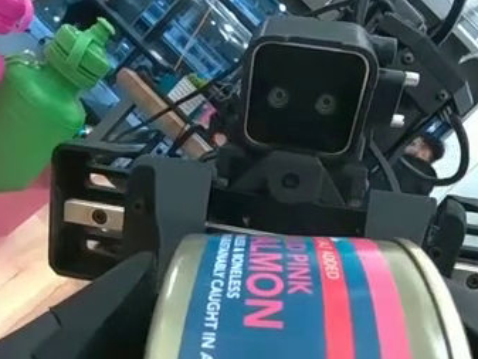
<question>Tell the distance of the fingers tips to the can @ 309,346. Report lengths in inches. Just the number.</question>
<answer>1.8</answer>
